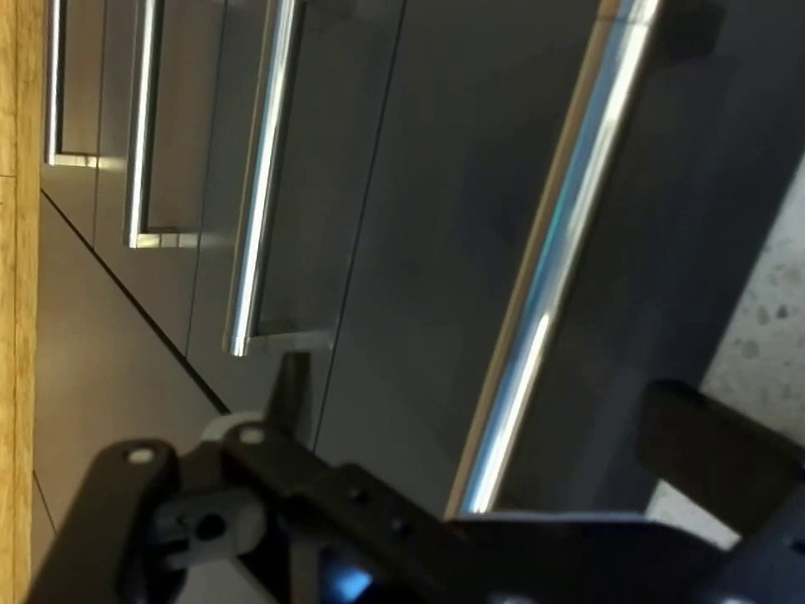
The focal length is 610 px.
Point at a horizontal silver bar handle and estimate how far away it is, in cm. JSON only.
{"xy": [609, 74], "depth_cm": 14.3}
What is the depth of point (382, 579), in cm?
7.8
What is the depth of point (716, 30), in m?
0.15
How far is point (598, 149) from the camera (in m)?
0.15
